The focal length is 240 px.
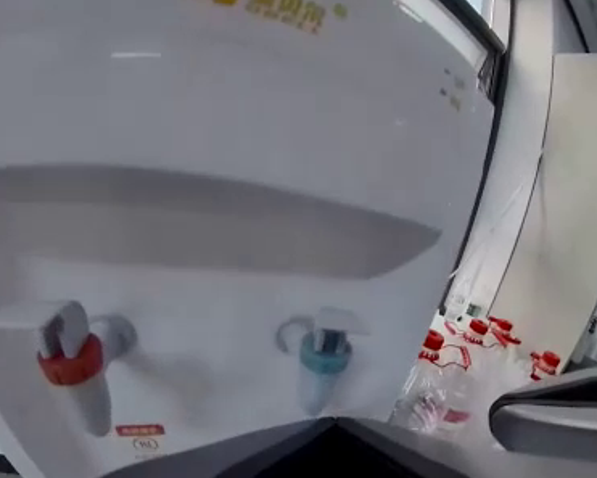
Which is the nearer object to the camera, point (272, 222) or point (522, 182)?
point (272, 222)

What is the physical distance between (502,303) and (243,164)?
4.156ft

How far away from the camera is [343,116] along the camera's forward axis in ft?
0.325

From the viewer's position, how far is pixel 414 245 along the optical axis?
128 mm

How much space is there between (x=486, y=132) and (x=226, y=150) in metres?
0.155

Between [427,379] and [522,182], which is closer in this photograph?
[427,379]

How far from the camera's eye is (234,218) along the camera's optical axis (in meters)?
0.097

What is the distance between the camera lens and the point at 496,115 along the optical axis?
1022 millimetres

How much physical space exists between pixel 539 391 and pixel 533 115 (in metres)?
1.444

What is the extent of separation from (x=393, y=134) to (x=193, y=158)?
8.4 centimetres

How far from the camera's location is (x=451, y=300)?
104.3 centimetres

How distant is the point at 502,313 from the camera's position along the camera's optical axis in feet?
2.786

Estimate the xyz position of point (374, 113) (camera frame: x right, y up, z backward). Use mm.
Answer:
(31, 56, -102)

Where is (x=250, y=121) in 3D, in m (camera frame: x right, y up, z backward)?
(-0.018, 0.043, -0.089)

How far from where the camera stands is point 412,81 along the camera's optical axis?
10.5cm

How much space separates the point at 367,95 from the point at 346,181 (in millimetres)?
39

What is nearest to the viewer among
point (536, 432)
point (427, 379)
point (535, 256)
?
point (536, 432)

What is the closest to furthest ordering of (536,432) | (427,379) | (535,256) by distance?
(536,432), (427,379), (535,256)

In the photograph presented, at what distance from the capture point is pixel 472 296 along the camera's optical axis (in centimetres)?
100.5

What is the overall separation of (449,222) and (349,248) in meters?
0.071

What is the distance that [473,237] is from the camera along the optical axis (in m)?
1.074

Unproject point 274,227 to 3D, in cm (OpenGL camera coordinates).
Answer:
(-1.0, 0.5, -10.2)

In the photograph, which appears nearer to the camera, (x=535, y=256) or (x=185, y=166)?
(x=185, y=166)
